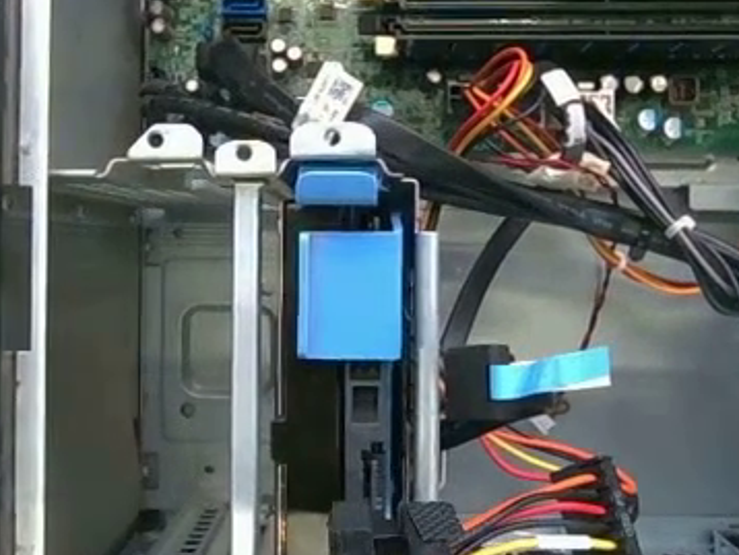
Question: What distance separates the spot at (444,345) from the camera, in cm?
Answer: Somewhere near 28.0 centimeters.

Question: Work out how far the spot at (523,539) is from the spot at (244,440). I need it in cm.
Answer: The distance is about 6.4 centimeters.

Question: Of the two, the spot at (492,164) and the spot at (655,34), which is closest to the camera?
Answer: Should be the spot at (492,164).

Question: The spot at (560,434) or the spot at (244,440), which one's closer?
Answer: The spot at (244,440) is nearer the lens.

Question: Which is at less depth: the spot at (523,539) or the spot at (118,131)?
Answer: Pretty sure it's the spot at (523,539).

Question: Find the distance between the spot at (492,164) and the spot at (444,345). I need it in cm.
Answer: Roughly 6.5 centimeters in a straight line.

